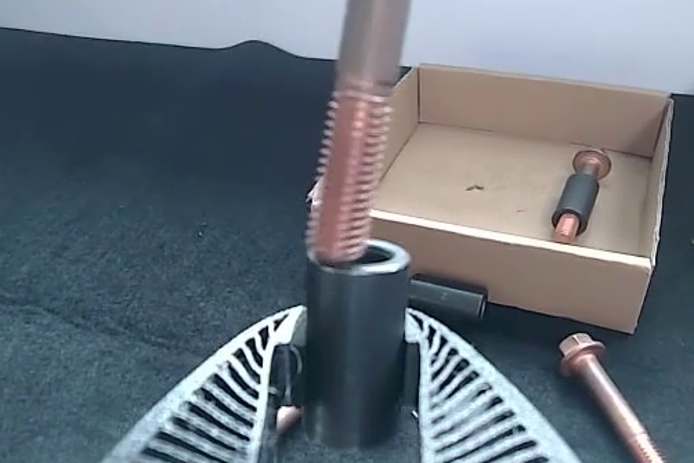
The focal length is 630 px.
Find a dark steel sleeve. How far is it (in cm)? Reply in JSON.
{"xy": [355, 301], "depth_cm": 11.2}
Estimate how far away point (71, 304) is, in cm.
35.4
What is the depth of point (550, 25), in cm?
45.7
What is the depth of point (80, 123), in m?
0.54
